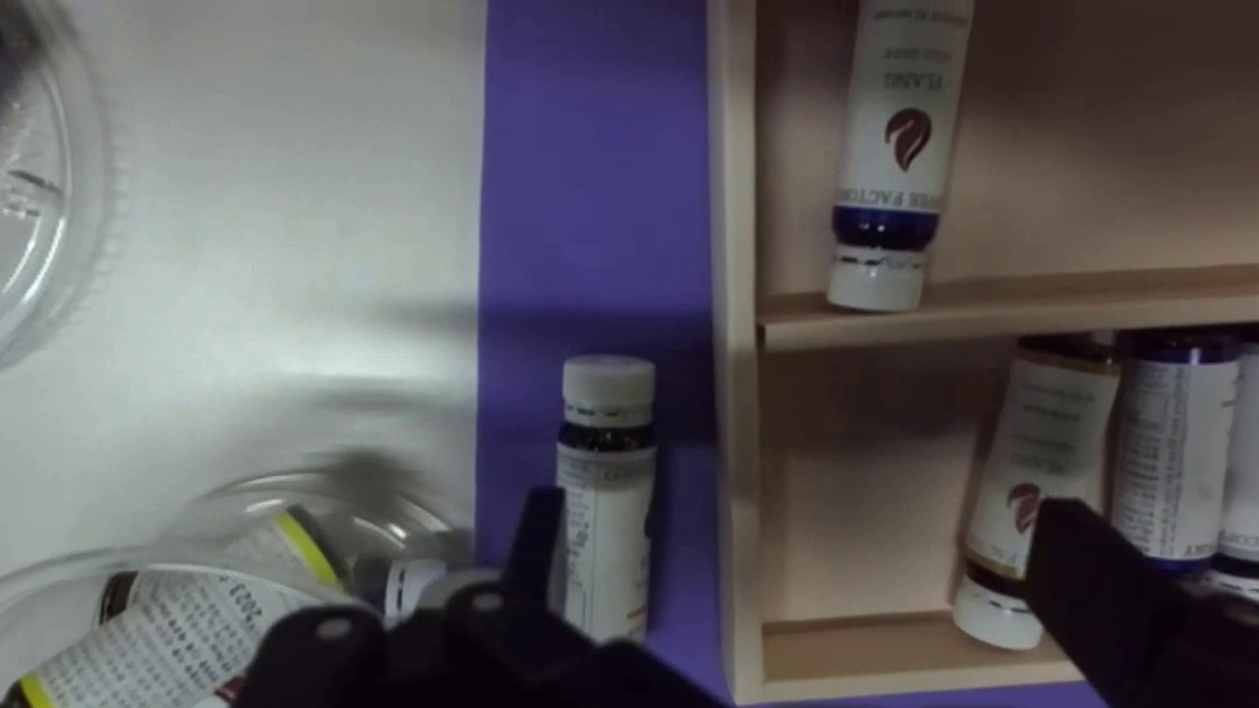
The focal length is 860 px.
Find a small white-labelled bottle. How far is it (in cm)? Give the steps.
Location: (1045, 458)
Endpoints: (996, 644), (1080, 336)
Span in pixels = √((1080 − 996)² + (644 − 336)²) = 319 px
Actual span ≈ 8.0 cm
Distance = focal length × actual span / span in pixels = 860 × 8.0 / 319 = 21.6 cm
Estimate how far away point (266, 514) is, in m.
0.219
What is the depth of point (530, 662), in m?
0.100
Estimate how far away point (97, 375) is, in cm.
20.7
